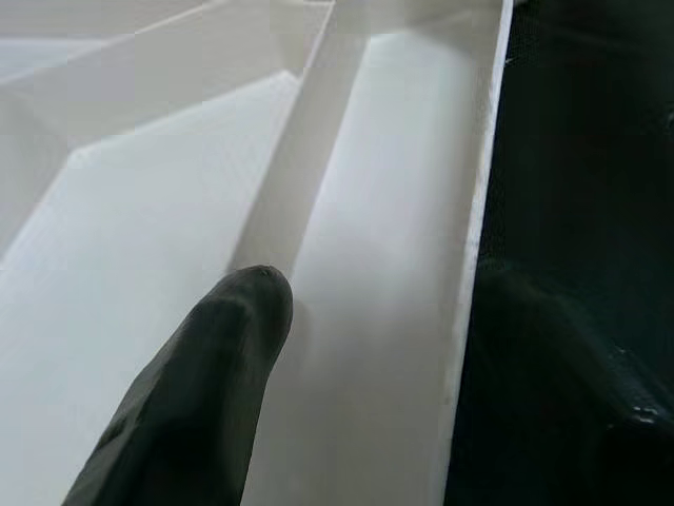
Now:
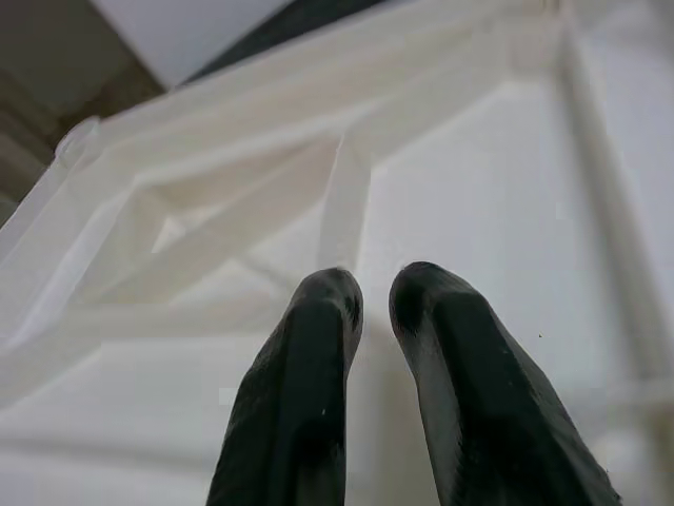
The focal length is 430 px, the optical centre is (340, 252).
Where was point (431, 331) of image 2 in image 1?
on the gripper
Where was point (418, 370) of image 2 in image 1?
on the gripper
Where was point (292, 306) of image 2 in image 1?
on the gripper
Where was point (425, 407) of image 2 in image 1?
on the gripper
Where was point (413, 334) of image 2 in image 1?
on the gripper
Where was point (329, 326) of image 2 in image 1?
on the gripper
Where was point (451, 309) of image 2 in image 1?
on the gripper
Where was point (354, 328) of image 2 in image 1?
on the gripper
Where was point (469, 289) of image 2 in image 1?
on the gripper
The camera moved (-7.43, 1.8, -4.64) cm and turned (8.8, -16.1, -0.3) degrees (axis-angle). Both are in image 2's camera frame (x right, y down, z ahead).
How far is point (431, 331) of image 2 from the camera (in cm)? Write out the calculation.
Same point in image 1: it moves with the camera, so can't triangulate
Depth: about 7.3 cm
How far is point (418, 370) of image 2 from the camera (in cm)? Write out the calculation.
Same point in image 1: it moves with the camera, so can't triangulate
Depth: about 8.4 cm
